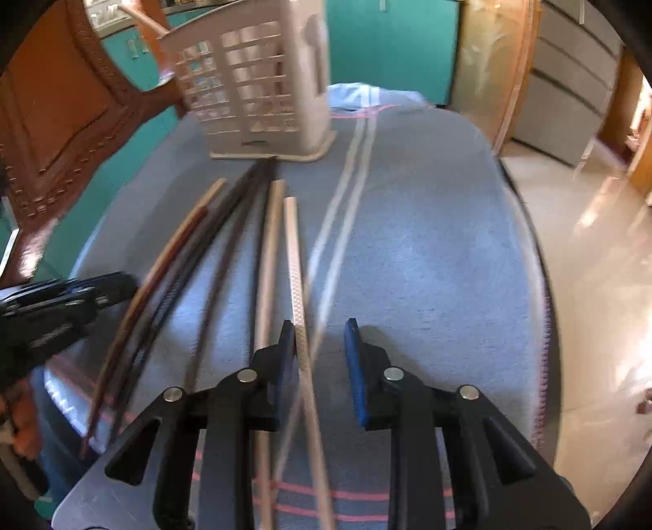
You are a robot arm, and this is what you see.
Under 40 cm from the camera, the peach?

No peach in view, so I can't say.

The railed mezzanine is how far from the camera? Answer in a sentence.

I can't answer that: there isn't a railed mezzanine in the photo.

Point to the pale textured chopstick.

(294, 261)

